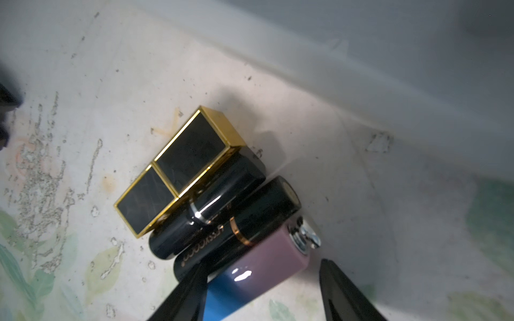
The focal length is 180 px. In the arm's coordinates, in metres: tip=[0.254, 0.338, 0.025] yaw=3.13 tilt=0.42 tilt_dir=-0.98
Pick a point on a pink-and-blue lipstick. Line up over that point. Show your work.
Pink-and-blue lipstick: pixel (264, 264)
Where the gripper would land: (260, 269)
Offset right in the picture ~ 0.003 m
Offset up in the picture ~ 0.006 m
Picture right, in the arm's axes = (cos(yaw), sin(yaw)) = (cos(3.13), sin(3.13)) = (-1.000, 0.012)
Picture up, in the arm's axes = (-sin(yaw), cos(yaw)) = (-0.012, -1.000)
Move = offset right * picture right + offset up * picture up = 0.003 * (-1.000, 0.012) + 0.006 * (-0.012, -1.000) = (-0.003, -0.006) m
Target = tip + move = (0.254, 0.338) + (-0.003, -0.006) = (0.251, 0.332) m
Distance to move = sqrt((-0.003)**2 + (-0.006)**2) = 0.007 m
Lined up already (within 0.02 m)? 0.007 < 0.02, so yes
